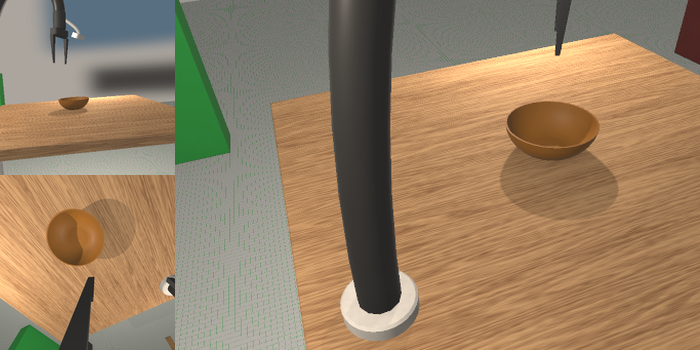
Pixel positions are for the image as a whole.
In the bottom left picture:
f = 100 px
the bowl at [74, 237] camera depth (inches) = 12.5
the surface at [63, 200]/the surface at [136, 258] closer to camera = surface at [63, 200]
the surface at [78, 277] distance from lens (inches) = 15.1
